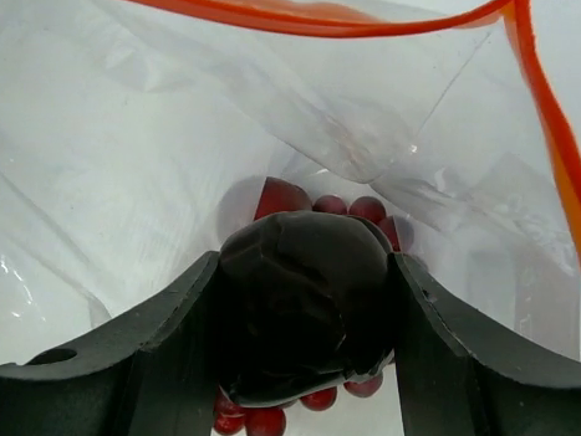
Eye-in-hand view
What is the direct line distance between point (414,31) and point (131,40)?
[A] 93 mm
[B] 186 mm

[B] 186 mm

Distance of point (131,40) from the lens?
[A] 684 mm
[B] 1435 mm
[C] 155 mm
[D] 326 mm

[D] 326 mm

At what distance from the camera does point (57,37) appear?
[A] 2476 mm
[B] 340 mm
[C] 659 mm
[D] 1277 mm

[B] 340 mm

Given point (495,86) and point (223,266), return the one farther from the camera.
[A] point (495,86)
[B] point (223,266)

[A] point (495,86)

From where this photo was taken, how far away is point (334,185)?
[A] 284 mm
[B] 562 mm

[A] 284 mm

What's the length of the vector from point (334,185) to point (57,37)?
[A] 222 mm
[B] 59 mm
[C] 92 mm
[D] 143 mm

[A] 222 mm

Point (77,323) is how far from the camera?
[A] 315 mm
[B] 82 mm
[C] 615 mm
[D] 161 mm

[A] 315 mm

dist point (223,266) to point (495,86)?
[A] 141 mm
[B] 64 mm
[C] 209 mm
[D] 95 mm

[C] 209 mm

